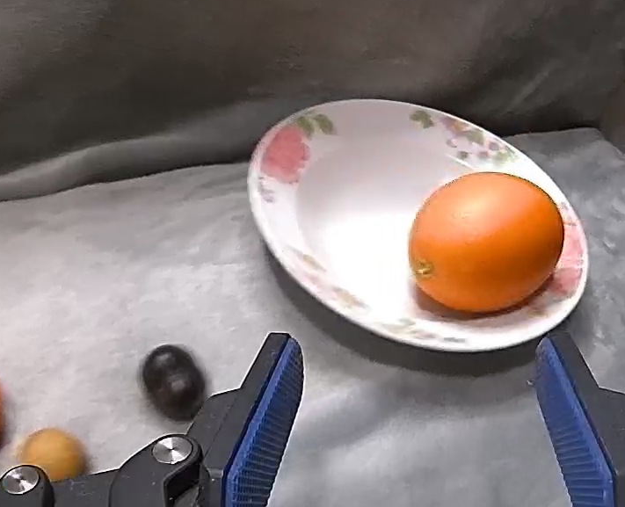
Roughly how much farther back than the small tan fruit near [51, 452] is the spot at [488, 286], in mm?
65 mm
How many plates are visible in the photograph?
One plate
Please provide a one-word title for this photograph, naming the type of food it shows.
Fruit
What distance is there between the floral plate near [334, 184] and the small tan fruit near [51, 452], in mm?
200 mm
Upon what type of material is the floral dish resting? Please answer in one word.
Fabric
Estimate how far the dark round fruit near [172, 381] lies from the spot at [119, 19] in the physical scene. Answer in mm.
161 mm
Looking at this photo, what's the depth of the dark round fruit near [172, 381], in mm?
191 mm
